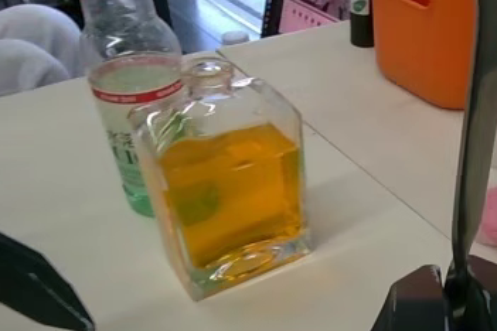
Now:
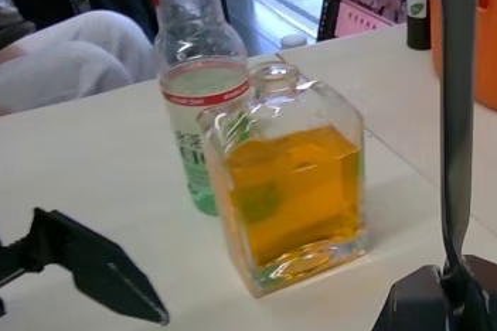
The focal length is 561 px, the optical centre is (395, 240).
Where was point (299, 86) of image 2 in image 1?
[235, 83]
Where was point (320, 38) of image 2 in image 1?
[264, 35]
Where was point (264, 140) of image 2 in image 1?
[199, 139]
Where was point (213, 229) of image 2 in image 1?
[149, 231]
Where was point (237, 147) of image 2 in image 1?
[170, 146]
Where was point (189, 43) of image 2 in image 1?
[118, 38]
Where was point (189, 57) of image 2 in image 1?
[119, 53]
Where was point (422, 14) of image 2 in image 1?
[365, 11]
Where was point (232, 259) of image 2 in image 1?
[171, 261]
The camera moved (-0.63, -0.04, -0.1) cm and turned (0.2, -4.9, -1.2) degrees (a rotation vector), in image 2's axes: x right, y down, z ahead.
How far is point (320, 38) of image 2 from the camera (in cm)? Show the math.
Match in image 1: (264, 35)
Lens distortion: small
Without the rotation = (264, 35) rotated by (-0.2, 4.9, 1.2) degrees = (318, 38)
Disparity in x = 318 - 320 = -2 px, too small to triangulate
Depth by eye ~ 115.3 cm
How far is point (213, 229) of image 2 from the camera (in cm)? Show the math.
Match in image 1: (149, 231)
Lens distortion: small
Without the rotation = (149, 231) rotated by (-0.2, 4.9, 1.2) degrees = (204, 229)
Disparity in x = 204 - 213 = -9 px, too small to triangulate
Depth by eye ~ 42.2 cm
